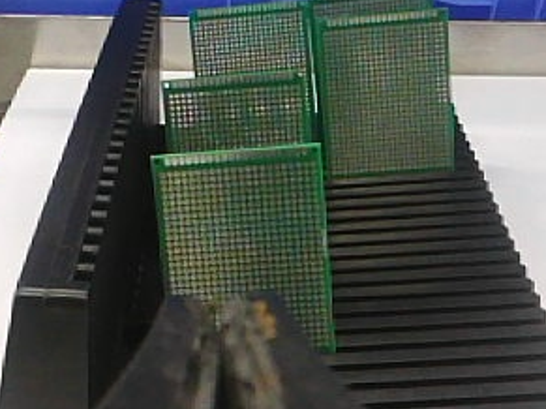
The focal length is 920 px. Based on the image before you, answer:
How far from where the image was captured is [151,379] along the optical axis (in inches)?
3.84

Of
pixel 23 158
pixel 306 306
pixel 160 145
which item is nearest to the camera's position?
pixel 306 306

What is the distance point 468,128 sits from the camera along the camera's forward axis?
0.555 metres

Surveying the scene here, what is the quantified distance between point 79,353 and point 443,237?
186 millimetres

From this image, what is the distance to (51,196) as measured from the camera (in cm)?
29.7

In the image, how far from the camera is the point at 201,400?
99mm

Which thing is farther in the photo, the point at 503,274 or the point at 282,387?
the point at 503,274

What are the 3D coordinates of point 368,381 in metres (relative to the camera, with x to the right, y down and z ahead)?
(0.033, 0.061, 0.324)

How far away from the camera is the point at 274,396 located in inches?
3.63

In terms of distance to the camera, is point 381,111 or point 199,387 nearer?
point 199,387

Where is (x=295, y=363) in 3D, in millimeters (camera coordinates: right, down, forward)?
(2, 17, 100)

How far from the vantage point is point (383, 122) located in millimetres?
433

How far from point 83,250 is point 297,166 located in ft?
0.285

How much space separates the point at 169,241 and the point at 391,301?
0.298 feet

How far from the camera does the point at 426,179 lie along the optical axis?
0.432 meters

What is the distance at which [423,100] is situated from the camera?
43.1 centimetres

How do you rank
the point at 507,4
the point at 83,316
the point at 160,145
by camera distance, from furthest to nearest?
1. the point at 507,4
2. the point at 160,145
3. the point at 83,316

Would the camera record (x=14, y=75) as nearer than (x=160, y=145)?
No

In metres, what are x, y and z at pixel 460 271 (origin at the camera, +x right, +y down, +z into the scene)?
(0.074, 0.026, 0.372)

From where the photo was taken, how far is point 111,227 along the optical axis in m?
0.299

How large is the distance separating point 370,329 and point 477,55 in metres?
0.321

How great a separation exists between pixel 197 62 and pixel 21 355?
23.5cm

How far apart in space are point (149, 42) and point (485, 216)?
0.168 metres
